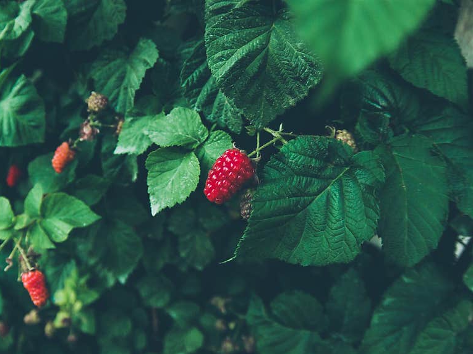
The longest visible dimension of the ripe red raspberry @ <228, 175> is 1.0 in.
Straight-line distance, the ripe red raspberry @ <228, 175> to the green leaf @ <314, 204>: 1.7 in.
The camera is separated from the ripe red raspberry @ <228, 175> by 10.0 in.
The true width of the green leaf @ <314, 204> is 2.2 in.
